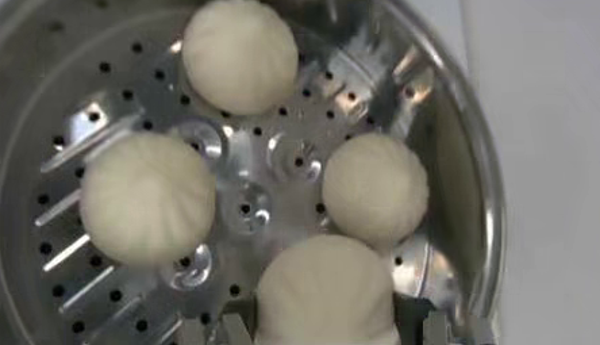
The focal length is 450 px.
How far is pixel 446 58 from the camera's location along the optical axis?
0.296 metres

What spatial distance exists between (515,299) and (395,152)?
0.315 metres

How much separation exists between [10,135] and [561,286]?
48.9 cm

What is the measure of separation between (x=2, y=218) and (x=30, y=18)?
10.5 cm

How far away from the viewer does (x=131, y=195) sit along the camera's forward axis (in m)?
0.227

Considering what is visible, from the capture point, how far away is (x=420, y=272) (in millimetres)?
317

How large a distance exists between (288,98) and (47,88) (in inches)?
5.95

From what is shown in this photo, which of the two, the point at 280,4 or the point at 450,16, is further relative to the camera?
the point at 450,16

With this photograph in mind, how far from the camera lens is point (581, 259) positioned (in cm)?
42.4

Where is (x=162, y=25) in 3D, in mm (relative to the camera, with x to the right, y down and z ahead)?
(-91, -97, 304)

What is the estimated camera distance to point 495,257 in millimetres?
267

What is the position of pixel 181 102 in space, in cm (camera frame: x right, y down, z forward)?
(-7.7, -4.6, 29.7)

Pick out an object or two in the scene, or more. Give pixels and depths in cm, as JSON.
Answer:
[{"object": "perforated tray", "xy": [130, 310], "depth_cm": 25.4}]

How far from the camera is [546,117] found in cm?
48.1

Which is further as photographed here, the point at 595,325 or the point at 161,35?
the point at 595,325

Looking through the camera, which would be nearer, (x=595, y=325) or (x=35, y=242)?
(x=35, y=242)

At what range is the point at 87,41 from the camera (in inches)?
11.03

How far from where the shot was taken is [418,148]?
32.8 centimetres
